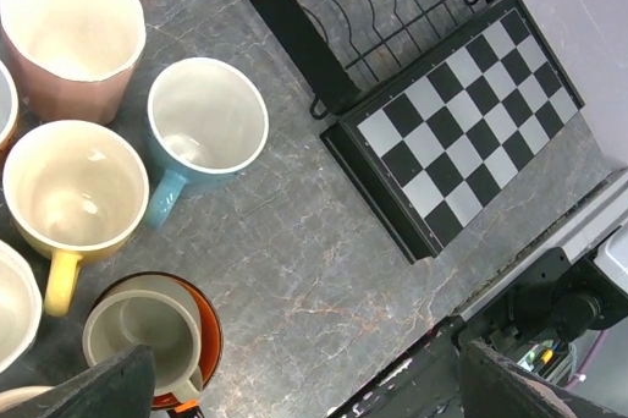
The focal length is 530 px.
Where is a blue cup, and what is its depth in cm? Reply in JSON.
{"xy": [207, 110], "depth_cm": 40.0}
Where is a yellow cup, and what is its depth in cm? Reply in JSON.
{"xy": [75, 182], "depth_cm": 38.3}
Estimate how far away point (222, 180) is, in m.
0.365
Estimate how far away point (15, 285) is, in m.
0.316
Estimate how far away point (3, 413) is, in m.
0.096
